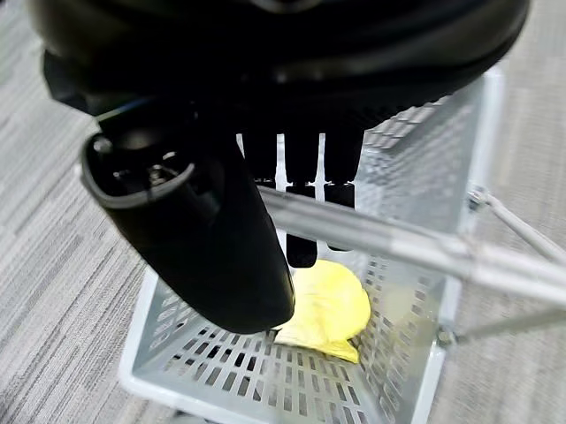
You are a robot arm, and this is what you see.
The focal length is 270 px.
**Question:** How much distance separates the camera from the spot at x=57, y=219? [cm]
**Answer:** 88.3 cm, roughly.

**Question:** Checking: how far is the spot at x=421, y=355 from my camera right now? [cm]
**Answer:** Roughly 24.1 cm from the viewpoint.

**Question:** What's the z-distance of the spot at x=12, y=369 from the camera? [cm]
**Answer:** 68.4 cm.

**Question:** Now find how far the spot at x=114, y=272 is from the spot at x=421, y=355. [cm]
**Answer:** About 78.6 cm, straight-line.

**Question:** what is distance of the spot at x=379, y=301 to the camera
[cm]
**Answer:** 33.8 cm, roughly.

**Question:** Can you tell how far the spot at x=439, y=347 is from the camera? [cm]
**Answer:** Depth: 23.0 cm.

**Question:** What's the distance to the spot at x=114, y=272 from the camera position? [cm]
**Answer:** It's 75.2 cm away.

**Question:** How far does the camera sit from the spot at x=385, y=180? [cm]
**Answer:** Roughly 45.1 cm from the viewpoint.

